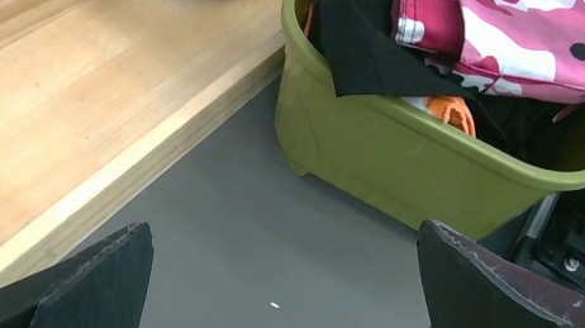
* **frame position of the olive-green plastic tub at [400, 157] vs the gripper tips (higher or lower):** Higher
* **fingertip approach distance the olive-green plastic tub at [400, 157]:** 17.2 centimetres
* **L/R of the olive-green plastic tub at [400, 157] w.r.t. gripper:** Right
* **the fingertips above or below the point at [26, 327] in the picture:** Above
